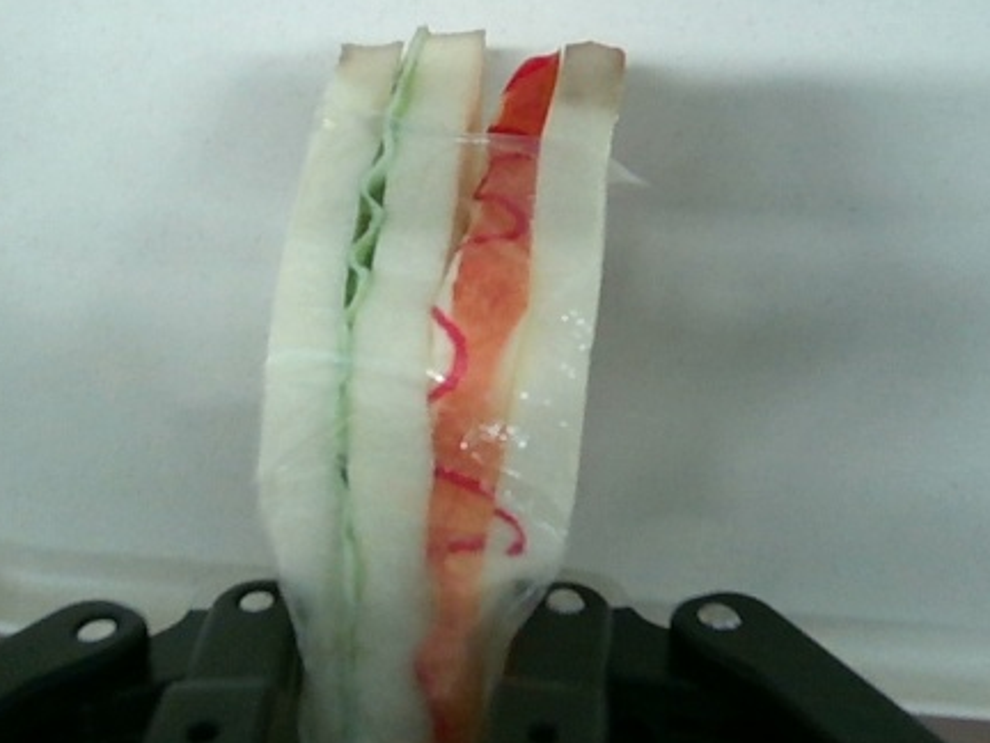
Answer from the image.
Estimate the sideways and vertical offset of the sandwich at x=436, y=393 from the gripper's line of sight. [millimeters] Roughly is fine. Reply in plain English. Getting the TCP in line with the sandwich at x=436, y=393 takes 5 mm right and 41 mm up.
